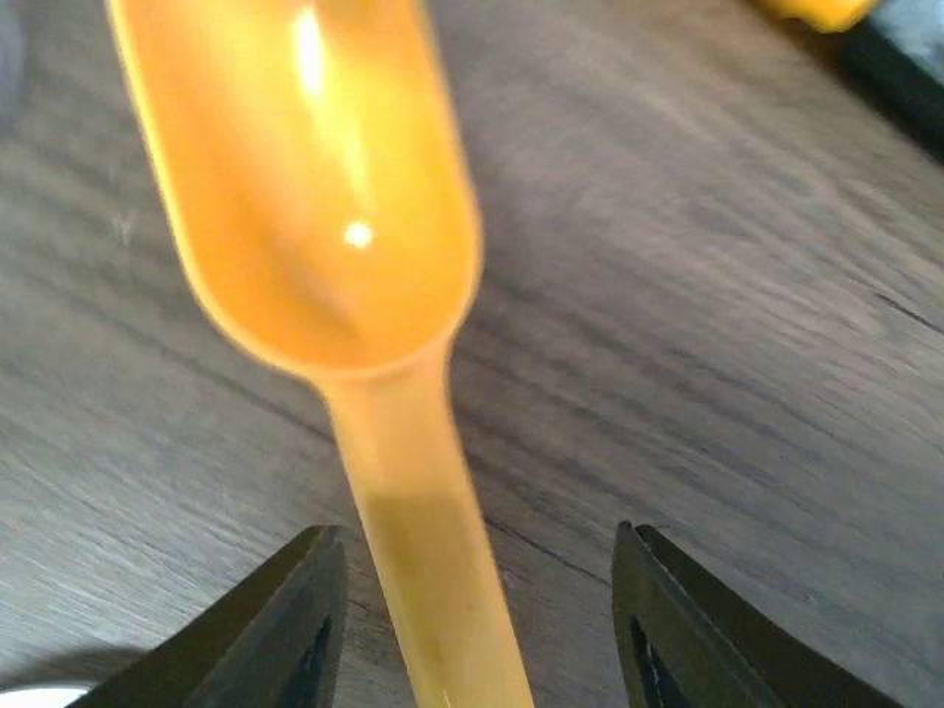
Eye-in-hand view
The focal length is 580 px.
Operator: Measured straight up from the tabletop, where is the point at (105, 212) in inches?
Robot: around 0.0 inches
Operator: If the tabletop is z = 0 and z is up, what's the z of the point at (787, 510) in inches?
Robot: around 0.0 inches
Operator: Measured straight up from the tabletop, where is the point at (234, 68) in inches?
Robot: around 0.7 inches
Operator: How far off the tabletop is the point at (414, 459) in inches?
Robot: around 0.6 inches
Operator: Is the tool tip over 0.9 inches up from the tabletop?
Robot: yes
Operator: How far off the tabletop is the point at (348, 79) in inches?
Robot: around 0.7 inches
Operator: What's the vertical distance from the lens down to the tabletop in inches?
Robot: around 6.0 inches
